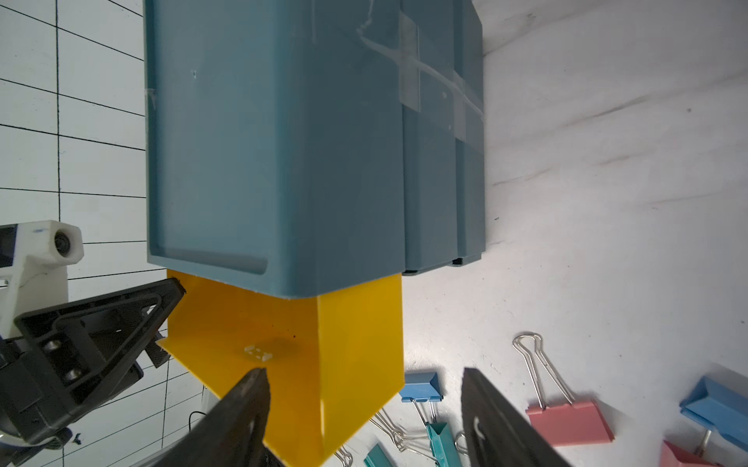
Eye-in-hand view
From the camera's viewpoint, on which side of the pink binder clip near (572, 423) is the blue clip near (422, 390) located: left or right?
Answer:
Left
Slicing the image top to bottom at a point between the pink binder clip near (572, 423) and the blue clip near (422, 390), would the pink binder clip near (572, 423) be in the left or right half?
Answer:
Right
